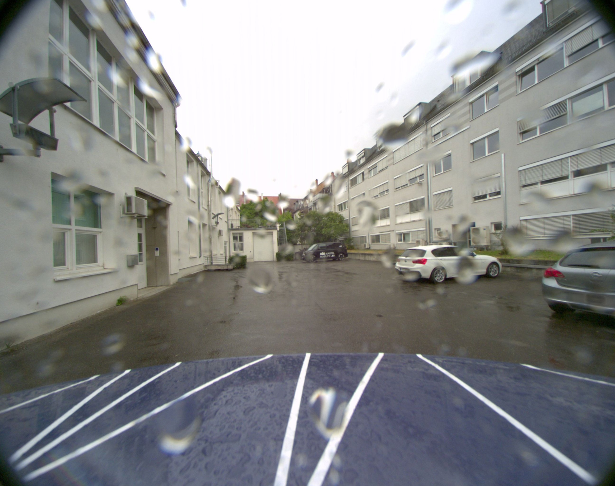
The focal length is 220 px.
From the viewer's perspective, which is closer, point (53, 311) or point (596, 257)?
point (596, 257)

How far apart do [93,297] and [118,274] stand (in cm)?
98

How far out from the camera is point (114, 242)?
235 inches

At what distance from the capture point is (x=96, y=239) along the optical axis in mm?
5790

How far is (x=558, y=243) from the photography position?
465 inches

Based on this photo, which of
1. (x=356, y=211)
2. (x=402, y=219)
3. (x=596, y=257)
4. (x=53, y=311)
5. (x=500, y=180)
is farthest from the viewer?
(x=356, y=211)

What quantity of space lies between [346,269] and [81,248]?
1246 centimetres

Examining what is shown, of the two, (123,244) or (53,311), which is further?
(123,244)

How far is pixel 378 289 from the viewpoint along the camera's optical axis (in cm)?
796

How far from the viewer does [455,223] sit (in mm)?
17584

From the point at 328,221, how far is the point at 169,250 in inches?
1045

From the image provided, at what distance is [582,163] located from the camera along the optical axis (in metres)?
10.9

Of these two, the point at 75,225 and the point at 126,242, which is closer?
the point at 75,225

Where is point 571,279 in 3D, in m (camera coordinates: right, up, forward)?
(4.77, -0.63, 3.91)

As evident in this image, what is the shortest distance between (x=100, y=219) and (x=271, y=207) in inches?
2072

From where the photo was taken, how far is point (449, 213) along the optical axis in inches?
710

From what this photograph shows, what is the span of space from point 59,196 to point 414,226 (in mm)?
23573

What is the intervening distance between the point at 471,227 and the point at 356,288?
16.2 m

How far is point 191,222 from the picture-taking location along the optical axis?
14.1 meters

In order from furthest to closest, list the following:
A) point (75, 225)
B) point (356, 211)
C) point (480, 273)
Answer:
point (356, 211) → point (480, 273) → point (75, 225)

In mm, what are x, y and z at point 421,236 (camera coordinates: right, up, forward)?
(11077, 879, 21219)

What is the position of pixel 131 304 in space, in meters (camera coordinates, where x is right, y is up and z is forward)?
(-5.41, -1.82, 6.61)

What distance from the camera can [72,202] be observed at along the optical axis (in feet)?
17.4
